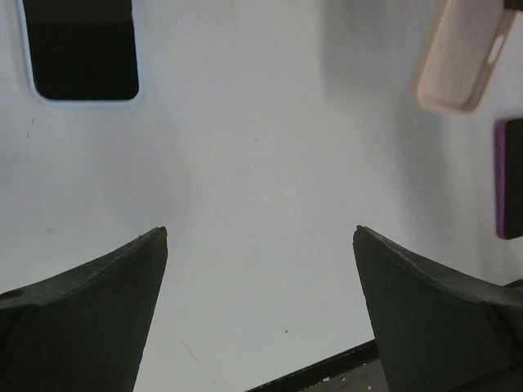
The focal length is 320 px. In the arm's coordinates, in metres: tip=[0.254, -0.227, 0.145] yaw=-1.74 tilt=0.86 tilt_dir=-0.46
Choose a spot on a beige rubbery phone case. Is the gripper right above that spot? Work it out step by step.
Beige rubbery phone case: pixel (471, 28)
Spot straight below the gripper: (212, 204)
Offset right in the image ≈ 0.177 m
Offset up in the image ≈ 0.133 m
Image right, in the arm's axes = (cos(yaw), sin(yaw)) = (cos(-1.74), sin(-1.74)) = (-0.168, -0.986)
Image up, in the arm's axes = (-sin(yaw), cos(yaw)) = (0.986, -0.168)
Move = offset right × image right + offset up × image up = 0.177 × (-0.168, -0.986) + 0.133 × (0.986, -0.168) = (0.101, -0.197) m
Goal = tip + move = (0.254, -0.227) + (0.101, -0.197) = (0.355, -0.424) m
Length of the move = √(0.101² + (-0.197)²) = 0.221 m
Lined up (within 0.02 m)? 0.221 ≥ 0.02, so no
